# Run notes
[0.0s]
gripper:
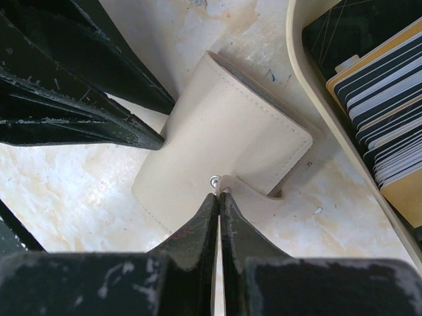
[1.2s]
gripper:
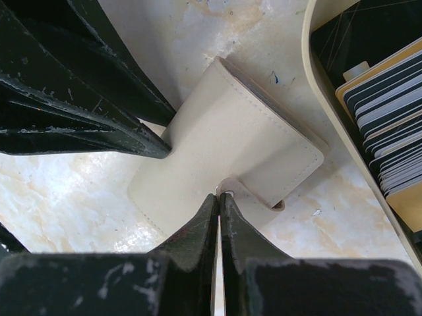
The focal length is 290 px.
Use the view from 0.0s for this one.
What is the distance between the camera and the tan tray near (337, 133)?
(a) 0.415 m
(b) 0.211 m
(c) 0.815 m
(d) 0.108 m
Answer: (d)
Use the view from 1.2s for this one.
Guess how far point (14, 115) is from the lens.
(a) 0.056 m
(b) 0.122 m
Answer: (b)
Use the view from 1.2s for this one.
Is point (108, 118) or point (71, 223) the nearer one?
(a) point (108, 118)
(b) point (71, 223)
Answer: (a)
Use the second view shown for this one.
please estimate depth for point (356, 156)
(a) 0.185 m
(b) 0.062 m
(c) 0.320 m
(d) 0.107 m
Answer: (d)
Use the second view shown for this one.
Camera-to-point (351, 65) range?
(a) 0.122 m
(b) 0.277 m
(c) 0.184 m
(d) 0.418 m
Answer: (a)
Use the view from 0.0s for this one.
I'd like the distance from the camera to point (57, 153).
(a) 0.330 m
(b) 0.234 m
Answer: (b)
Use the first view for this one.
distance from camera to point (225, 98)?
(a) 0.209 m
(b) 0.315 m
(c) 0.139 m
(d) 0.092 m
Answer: (c)
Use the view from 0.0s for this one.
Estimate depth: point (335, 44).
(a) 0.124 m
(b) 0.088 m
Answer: (a)
